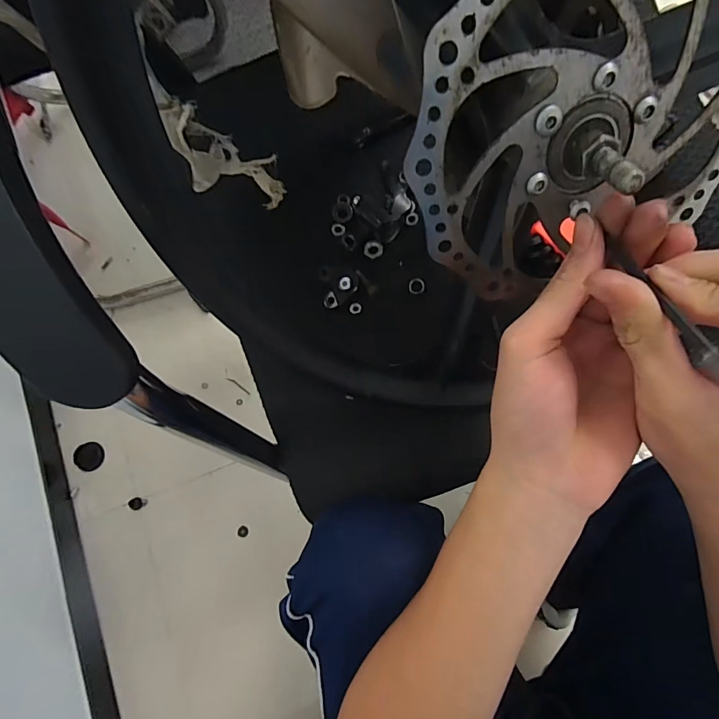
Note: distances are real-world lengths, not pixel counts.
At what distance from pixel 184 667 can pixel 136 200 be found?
853mm

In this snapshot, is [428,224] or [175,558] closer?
[428,224]

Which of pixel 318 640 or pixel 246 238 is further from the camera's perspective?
pixel 246 238

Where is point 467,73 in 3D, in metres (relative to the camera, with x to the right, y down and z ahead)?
(0.041, -0.101, 0.165)

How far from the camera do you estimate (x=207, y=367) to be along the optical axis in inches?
35.08

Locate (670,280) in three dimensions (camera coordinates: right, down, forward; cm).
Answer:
(11.3, -2.8, 14.6)

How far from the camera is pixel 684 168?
361 mm

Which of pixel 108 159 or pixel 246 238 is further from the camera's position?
pixel 246 238

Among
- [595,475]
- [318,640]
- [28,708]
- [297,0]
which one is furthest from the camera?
[28,708]

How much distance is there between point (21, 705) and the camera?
1.778ft

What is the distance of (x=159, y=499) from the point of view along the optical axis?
82.4cm

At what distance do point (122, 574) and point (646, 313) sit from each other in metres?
0.921

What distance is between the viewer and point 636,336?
150 millimetres

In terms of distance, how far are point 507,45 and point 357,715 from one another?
35.2 cm

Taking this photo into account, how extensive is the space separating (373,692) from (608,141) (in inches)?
11.67

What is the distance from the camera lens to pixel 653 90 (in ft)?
0.561

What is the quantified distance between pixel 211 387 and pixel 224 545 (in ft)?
1.022

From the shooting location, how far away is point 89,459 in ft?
2.841

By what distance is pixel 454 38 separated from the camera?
159 mm

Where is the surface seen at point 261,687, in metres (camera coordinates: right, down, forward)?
(-0.189, 0.643, 0.779)

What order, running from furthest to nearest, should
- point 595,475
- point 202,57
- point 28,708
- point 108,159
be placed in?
1. point 28,708
2. point 202,57
3. point 108,159
4. point 595,475

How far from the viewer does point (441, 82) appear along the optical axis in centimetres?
16.7

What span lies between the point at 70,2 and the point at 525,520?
0.264m
